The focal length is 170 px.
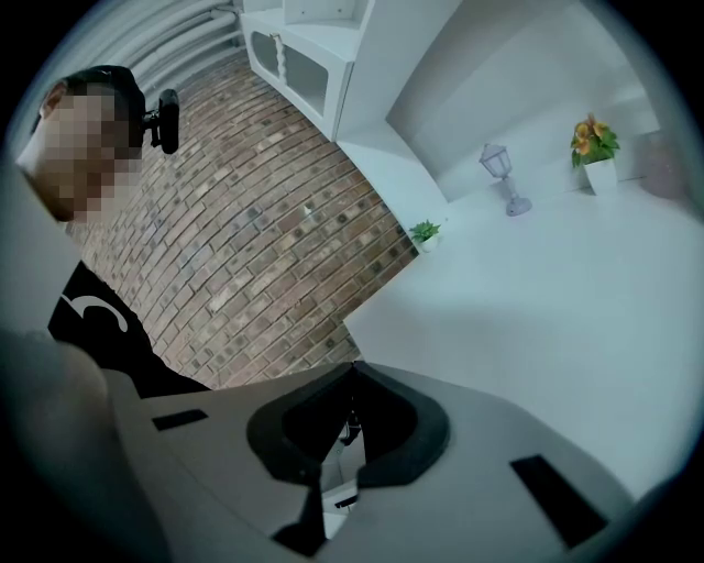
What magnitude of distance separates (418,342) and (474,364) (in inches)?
3.79

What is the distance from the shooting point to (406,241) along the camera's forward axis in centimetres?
69.1

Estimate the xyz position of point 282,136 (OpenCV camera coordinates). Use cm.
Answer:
(-30.0, -60.0, 54.2)

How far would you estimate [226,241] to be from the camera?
52.4cm

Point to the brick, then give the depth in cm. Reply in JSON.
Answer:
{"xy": [264, 254], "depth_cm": 56.3}

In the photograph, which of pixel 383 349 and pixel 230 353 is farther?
pixel 230 353

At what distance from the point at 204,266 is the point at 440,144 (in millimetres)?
970

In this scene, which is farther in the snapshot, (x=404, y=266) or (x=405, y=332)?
(x=404, y=266)

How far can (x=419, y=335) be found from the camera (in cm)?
24.8

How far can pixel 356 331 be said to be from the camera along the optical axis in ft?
1.304

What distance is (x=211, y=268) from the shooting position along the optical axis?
0.515 meters

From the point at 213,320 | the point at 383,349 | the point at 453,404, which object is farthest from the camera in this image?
the point at 213,320

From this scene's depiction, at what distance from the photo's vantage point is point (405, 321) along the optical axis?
0.307 m

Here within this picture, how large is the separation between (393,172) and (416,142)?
0.180m

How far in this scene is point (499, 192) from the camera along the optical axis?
1.203 feet

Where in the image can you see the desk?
[550,320]

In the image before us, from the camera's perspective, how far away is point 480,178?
0.421 m

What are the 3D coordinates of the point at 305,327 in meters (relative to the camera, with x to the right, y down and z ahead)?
(-0.184, 0.184, 0.611)

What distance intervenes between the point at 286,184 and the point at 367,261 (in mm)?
441
